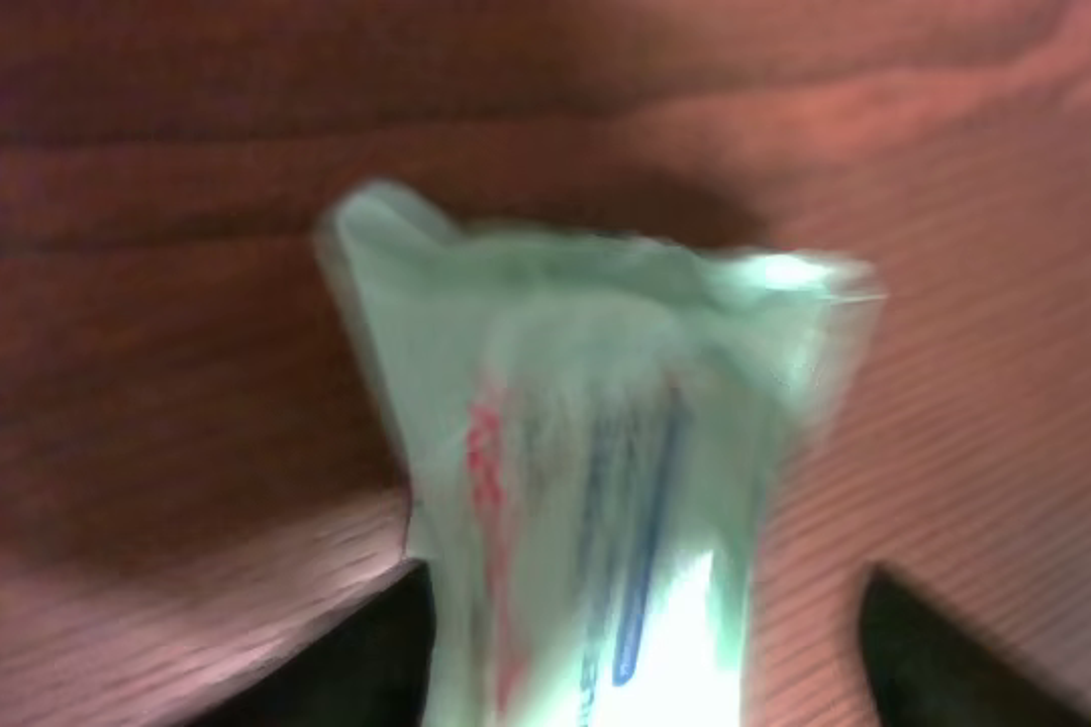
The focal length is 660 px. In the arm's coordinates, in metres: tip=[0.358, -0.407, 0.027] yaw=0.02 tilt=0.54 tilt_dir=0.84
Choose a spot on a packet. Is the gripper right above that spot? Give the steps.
Packet: at (594, 404)
Going straight down, the gripper lands at: (583, 541)
Error right in the picture ~ 0.002 m
Error up in the picture ~ 0.025 m
Picture right, in the arm's axes = (cos(yaw), sin(yaw)) = (cos(0.02), sin(0.02)) = (1.000, 0.020)
Picture up, in the arm's axes = (-sin(yaw), cos(yaw)) = (-0.020, 1.000)
Move = error right * picture right + error up * picture up = 0.002 * (1.000, 0.020) + 0.025 * (-0.020, 1.000) = (0.002, 0.025) m
Goal = tip + move = (0.358, -0.407) + (0.002, 0.025) = (0.360, -0.382) m
Distance to move = sqrt(0.002**2 + 0.025**2) = 0.025 m
Lined up (within 0.02 m)? 0.025 >= 0.02, so no
